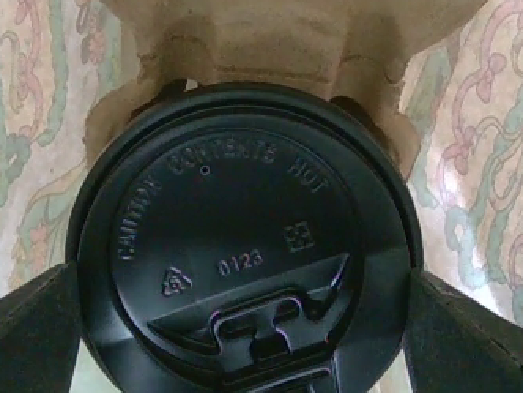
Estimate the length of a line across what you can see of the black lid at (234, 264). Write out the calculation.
Physical size ≈ 7.5 cm
Edge pixels: (83, 296), (416, 227)
Size in pixels = √((416 − 83)² + (296 − 227)²) = 340 px
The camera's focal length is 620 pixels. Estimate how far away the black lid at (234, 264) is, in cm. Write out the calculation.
Depth = focal length × physical size ÷ size in pixels = 620 × 7.5 ÷ 340 = 13.7 cm
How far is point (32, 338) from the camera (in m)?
0.110
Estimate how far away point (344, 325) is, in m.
0.140
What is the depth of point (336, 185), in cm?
13.4
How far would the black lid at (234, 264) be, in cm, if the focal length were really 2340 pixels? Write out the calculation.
Depth = focal length × physical size ÷ size in pixels = 2340 × 7.5 ÷ 340 = 51.6 cm
